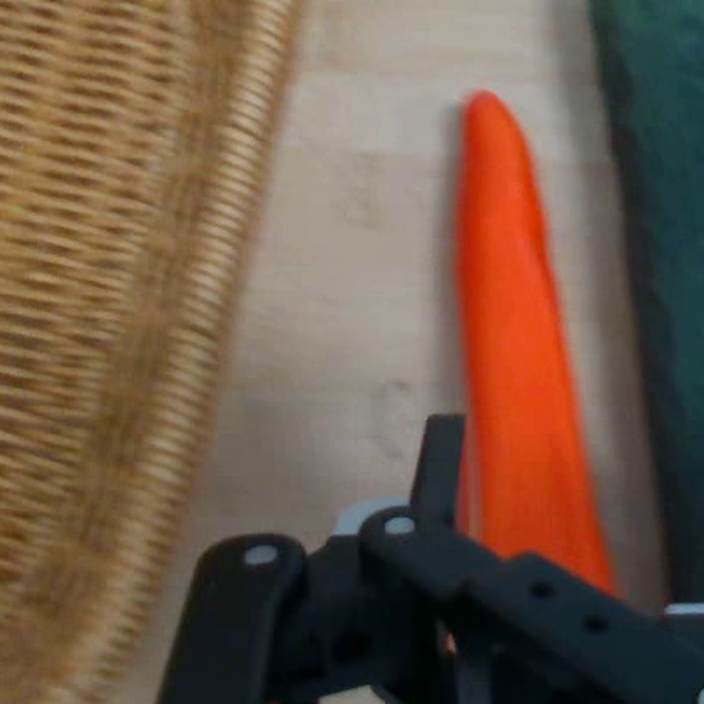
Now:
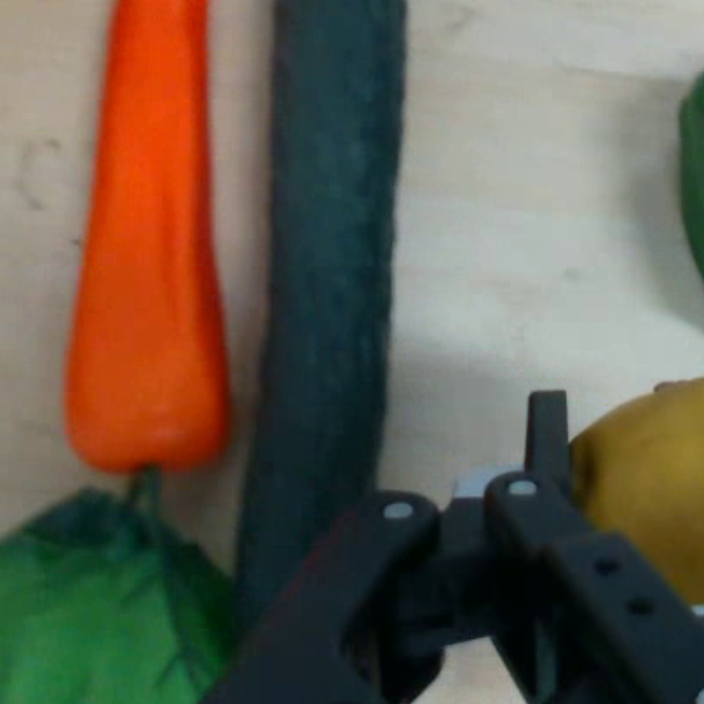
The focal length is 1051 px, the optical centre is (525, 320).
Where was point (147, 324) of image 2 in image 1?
hidden
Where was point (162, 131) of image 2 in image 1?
[534, 374]
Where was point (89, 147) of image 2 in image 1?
[435, 385]
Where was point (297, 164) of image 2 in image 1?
[689, 404]
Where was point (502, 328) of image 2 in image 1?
out of view
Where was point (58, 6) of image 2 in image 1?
[388, 237]
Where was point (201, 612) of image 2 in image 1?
out of view
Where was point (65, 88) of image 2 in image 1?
[404, 323]
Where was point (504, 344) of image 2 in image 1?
out of view
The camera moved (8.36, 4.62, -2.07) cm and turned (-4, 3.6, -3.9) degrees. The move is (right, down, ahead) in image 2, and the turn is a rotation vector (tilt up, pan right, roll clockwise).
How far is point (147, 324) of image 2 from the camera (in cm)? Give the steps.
Match in image 1: hidden, so can't triangulate
Estimated depth: about 27.5 cm
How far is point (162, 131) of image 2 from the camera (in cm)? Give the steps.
Match in image 1: (534, 374)
Lens distortion: small
Corrected for the turn = (534, 374) rotated by (4, -3.6, 3.9) degrees = (467, 299)
Disparity in x = 467 - 162 = 305 px
Pixels from centre = 467 - 525 = -58 px
Depth = (focal length * move right - pixels from centre * move ahead) / disparity = (1051 * 8.36 - (-58) * (-2.07)) / 305 = (8786.36 - 120.06) / 305 = 8666.3 / 305 = 28.4 cm
